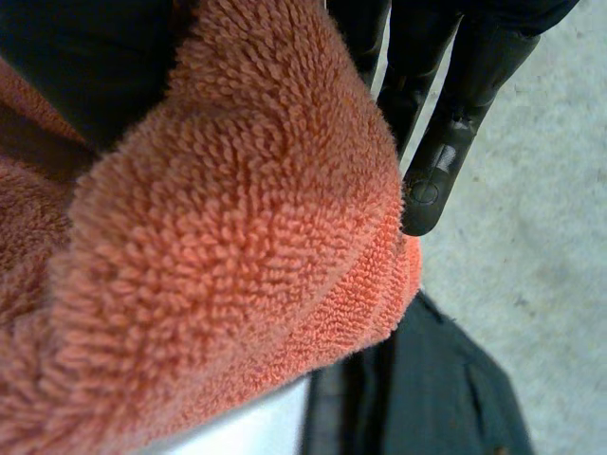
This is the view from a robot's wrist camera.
**Question:** I'd like the distance from the camera to the garment at [427, 399]. Use inches.
**Answer:** 7.6 inches

**Question:** I'd like the distance from the camera to the spot at pixel [569, 317]. Use inches.
**Answer:** 18.5 inches

**Question:** I'd like the distance from the camera to the spot at pixel [420, 199]. Use inches.
**Answer:** 5.0 inches

**Question:** I'd like the distance from the camera to the spot at pixel [589, 139]. Use inches.
**Answer:** 18.1 inches

**Question:** I'd like the distance from the camera to the spot at pixel [480, 440]. Use inches.
**Answer:** 8.6 inches

**Question:** I'd like the distance from the camera to the spot at pixel [410, 396]. Use inches.
**Answer:** 7.2 inches

**Question:** Quick sanity check: the spot at pixel [449, 207] more than 10 inches out from the camera?
**Answer:** yep

